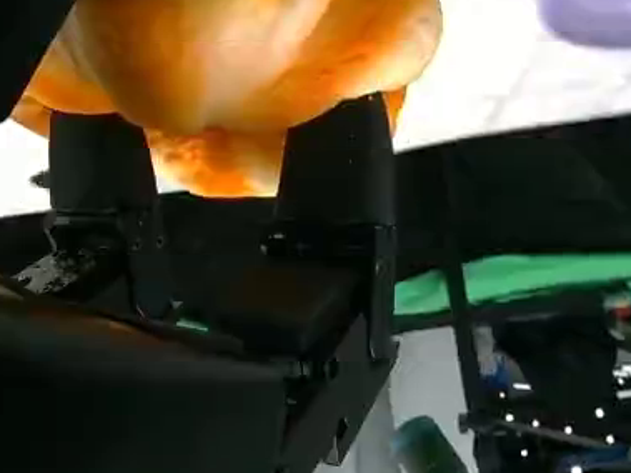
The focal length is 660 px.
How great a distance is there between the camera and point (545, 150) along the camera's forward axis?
0.839 m

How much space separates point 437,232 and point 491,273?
102 mm

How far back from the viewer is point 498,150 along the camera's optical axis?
2.749ft

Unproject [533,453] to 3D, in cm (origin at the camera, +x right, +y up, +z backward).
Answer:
(174.5, -174.3, -534.1)

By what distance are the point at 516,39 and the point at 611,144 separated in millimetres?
558

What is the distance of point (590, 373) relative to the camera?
3092 mm

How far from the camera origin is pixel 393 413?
5.583ft

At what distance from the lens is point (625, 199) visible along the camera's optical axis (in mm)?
836

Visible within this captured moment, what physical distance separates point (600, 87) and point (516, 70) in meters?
0.091

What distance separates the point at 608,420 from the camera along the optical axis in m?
5.113

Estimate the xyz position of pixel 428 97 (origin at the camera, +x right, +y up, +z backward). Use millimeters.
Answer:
(76, 94, -438)

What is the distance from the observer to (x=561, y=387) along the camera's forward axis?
3127mm

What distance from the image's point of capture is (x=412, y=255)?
828 mm

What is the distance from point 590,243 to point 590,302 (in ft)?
2.028

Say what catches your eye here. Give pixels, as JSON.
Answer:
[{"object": "bread", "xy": [265, 2]}]
